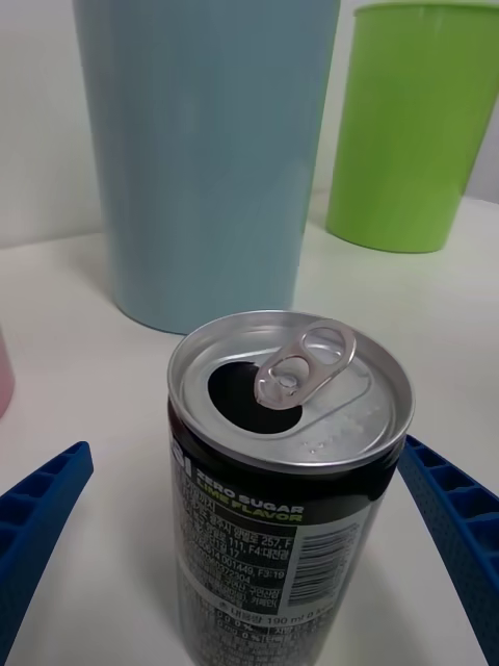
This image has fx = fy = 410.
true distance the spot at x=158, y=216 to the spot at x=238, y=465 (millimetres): 207
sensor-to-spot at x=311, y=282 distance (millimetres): 388
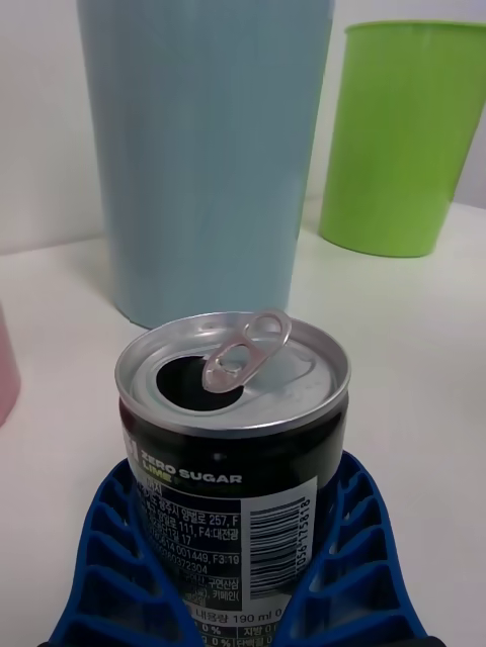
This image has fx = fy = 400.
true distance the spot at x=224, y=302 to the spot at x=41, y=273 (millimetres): 206
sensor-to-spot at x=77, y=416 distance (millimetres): 222
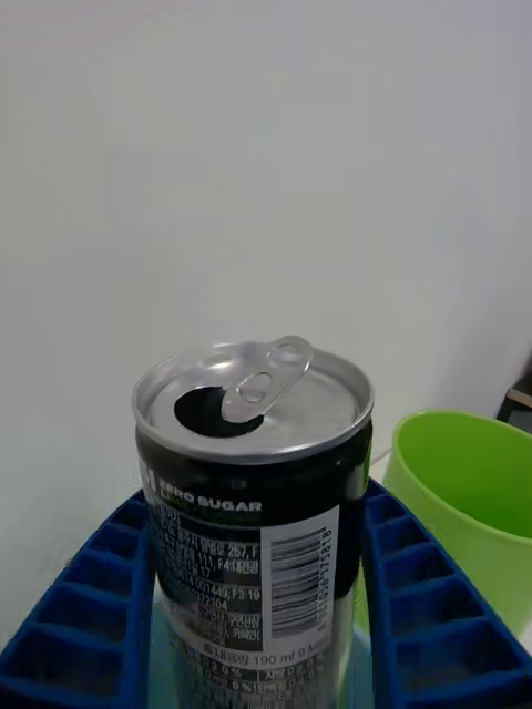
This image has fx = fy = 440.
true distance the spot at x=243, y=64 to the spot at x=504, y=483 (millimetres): 431
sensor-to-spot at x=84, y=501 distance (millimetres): 316
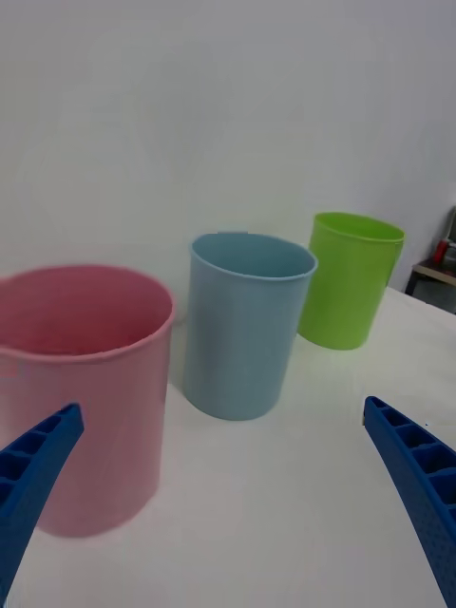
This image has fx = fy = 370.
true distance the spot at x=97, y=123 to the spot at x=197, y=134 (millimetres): 163
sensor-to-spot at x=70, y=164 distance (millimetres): 470
